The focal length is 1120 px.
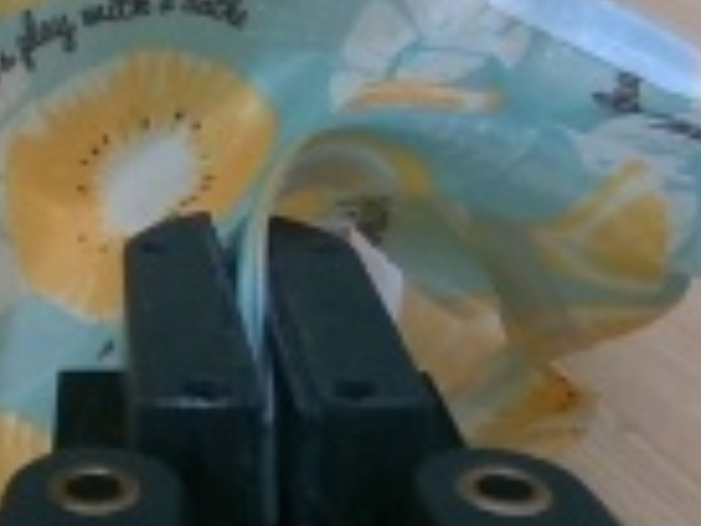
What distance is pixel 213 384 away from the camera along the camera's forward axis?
8.1 cm

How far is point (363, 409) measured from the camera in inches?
3.12

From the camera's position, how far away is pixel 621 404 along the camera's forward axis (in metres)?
0.234

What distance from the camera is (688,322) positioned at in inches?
9.72

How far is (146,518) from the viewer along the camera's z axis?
0.067 metres

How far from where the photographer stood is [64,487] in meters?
0.069

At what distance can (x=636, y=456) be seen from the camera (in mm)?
228

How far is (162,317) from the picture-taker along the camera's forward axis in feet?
0.298
